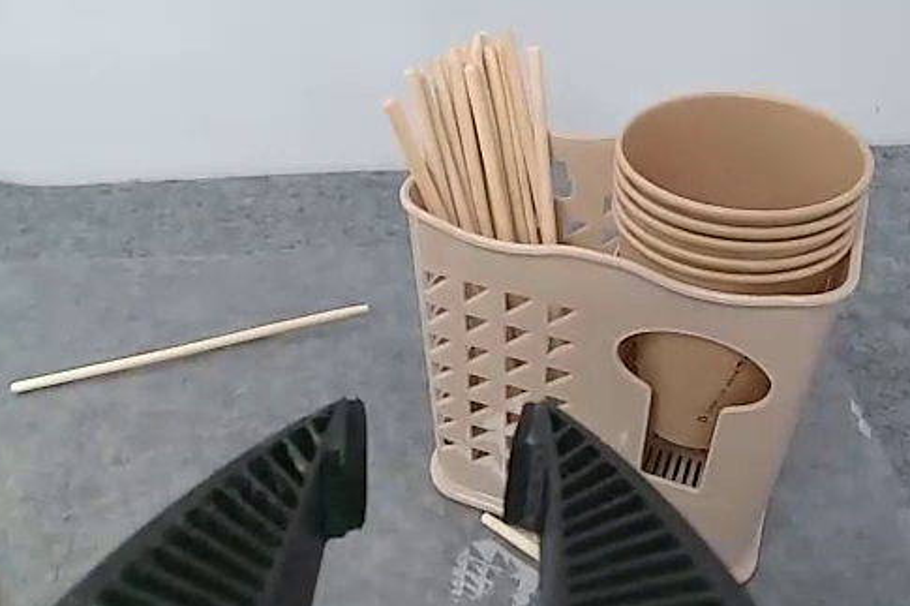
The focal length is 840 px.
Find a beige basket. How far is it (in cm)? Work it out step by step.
Position in the image: (526, 321)
Endpoints: (416, 284), (801, 403)
Size in the image = sqrt((801 - 416)**2 + (403 - 284)**2) = 403 px
Real size ~ 13.5 cm
Distance from the camera = focal length * real size / size in the image = 840 * 13.5 / 403 = 28.1 cm
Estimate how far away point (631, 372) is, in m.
0.289
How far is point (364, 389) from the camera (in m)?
0.432
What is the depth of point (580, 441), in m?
0.119
